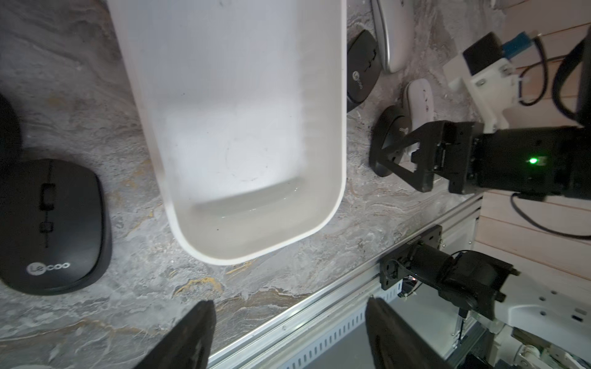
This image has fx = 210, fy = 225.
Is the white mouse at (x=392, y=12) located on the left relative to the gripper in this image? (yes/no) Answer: no
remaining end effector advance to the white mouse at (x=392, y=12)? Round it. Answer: 26 centimetres
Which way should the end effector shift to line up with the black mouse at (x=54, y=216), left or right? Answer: left
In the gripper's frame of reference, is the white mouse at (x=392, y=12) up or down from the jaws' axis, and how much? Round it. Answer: up by 15 centimetres
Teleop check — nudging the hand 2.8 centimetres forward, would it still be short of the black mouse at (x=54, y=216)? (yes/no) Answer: yes
